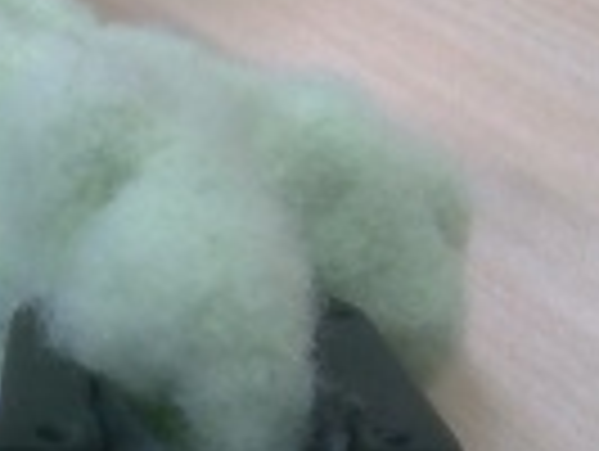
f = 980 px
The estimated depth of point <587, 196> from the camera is 149 millimeters.
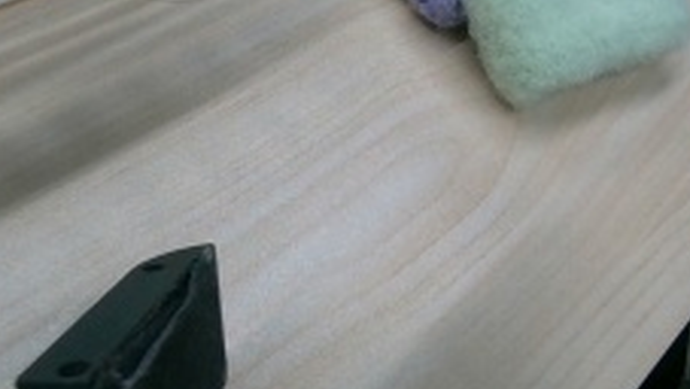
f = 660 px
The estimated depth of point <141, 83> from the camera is 143 millimeters.
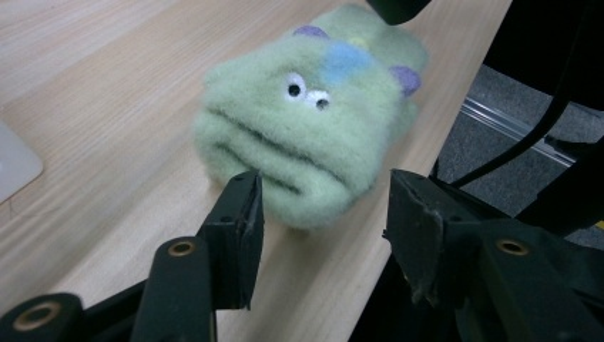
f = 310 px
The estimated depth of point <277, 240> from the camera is 135 millimeters.
